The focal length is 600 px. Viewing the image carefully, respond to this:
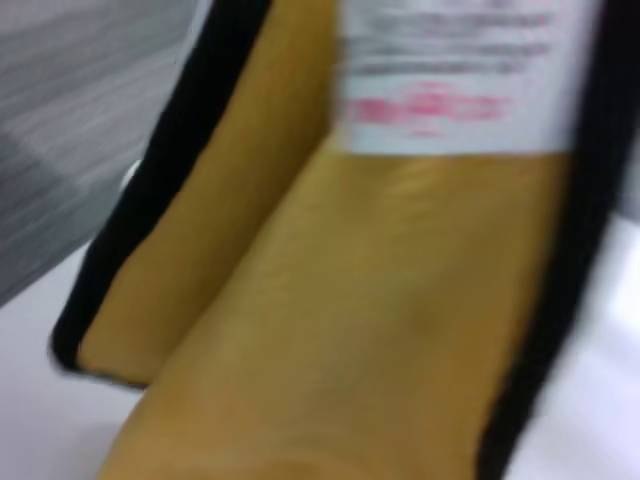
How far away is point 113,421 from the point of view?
0.261 meters

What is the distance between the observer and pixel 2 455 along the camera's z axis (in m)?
0.234

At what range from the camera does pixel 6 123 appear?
139.5 centimetres

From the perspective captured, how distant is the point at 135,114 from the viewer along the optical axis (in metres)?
1.607

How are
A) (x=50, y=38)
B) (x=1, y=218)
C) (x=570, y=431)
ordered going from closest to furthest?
1. (x=570, y=431)
2. (x=1, y=218)
3. (x=50, y=38)

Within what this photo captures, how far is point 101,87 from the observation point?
1606mm

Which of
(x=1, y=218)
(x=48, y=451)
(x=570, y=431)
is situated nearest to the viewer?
(x=48, y=451)

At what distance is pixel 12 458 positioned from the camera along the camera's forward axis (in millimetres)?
236

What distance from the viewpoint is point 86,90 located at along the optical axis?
5.162 ft

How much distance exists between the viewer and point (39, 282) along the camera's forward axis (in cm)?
28.3

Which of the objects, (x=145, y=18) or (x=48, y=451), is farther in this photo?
(x=145, y=18)

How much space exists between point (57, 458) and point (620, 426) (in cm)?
36.2

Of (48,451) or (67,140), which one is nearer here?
(48,451)

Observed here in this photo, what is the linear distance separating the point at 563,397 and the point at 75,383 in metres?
0.311

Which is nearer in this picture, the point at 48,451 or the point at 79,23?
the point at 48,451

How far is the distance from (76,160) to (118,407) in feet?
4.235

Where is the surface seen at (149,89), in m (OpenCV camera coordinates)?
(-0.491, -0.422, 1.690)

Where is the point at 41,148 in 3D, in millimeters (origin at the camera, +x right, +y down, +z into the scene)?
(-654, -214, 1402)

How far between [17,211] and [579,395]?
3.932ft

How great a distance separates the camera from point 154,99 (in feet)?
5.494

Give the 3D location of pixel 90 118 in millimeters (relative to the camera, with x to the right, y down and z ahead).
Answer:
(-590, -307, 1524)

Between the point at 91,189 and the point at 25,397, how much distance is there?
1.238 metres
